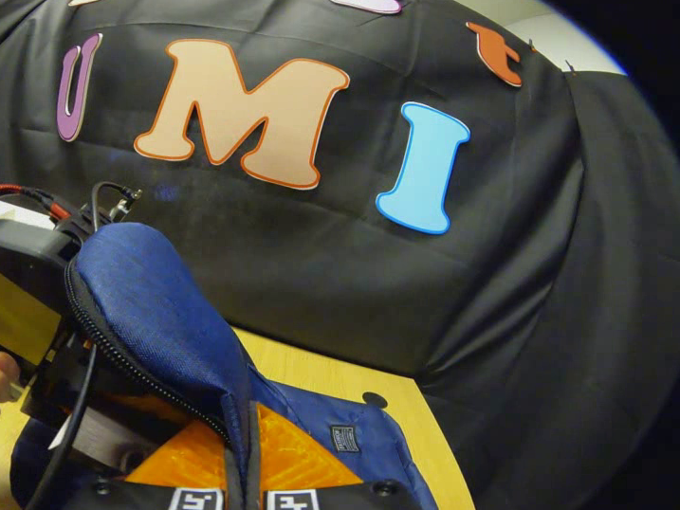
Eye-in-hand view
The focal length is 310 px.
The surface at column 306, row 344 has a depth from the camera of 636 millimetres.
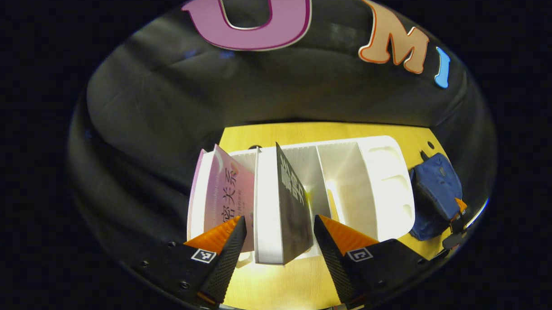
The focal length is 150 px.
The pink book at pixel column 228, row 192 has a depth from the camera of 167 millimetres.
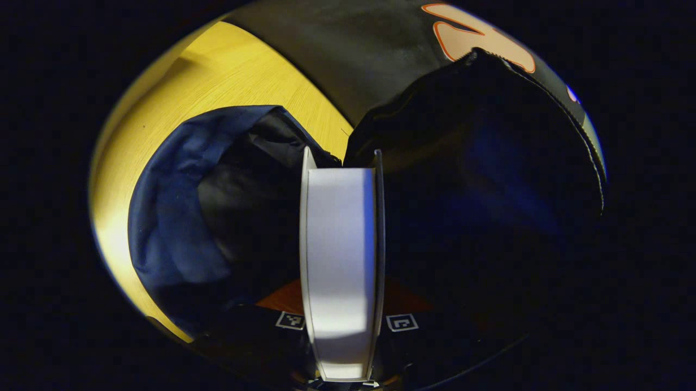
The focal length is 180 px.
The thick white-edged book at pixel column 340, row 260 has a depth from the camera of 68 millimetres.
